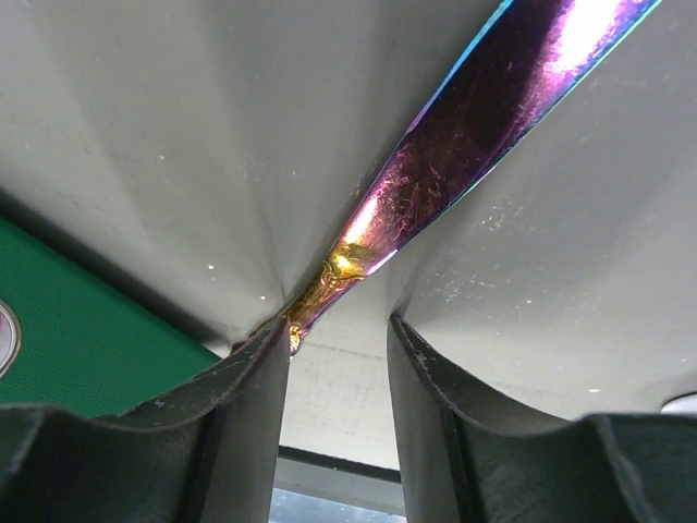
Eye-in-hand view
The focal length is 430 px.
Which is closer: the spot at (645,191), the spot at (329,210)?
spot at (645,191)
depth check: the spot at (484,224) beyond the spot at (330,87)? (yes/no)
Yes.
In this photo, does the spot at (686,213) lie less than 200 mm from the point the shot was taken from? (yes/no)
Yes.
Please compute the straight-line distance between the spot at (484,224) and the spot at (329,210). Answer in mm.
38
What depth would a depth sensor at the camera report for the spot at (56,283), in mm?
133
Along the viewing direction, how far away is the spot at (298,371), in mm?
199
